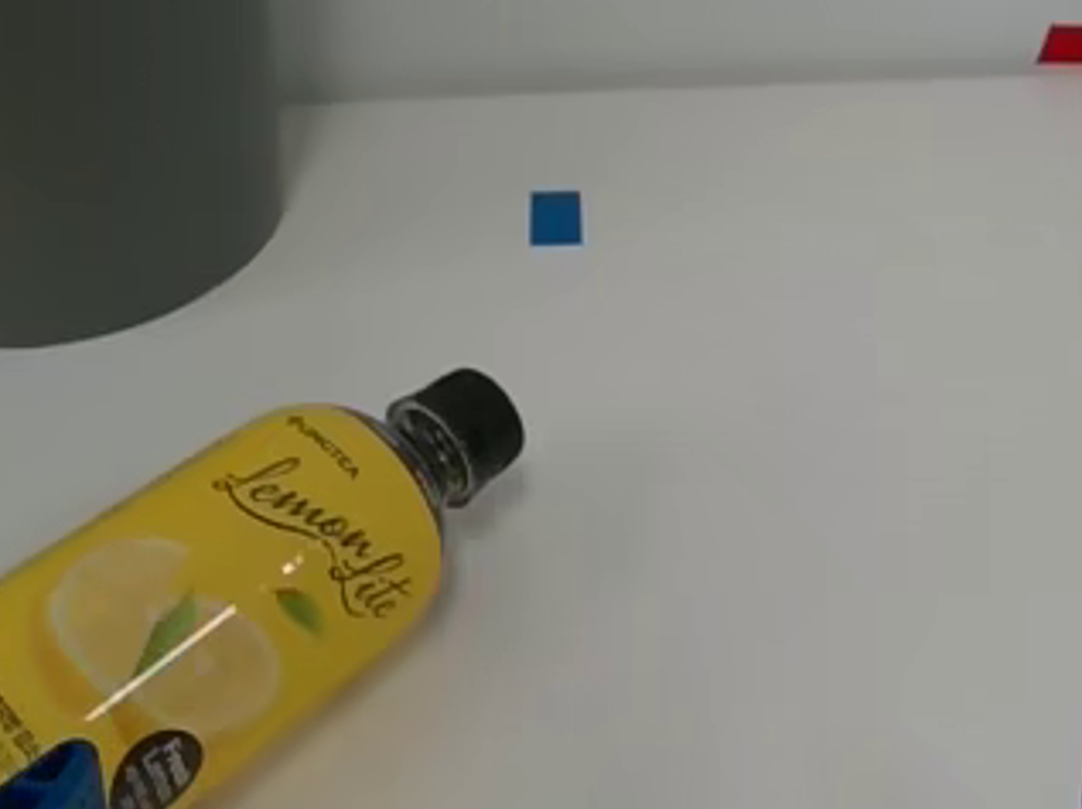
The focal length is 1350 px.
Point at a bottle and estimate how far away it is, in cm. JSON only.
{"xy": [220, 605], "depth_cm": 28.0}
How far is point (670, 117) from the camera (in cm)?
56.8
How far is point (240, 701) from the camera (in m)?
0.282
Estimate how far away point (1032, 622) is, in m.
0.347
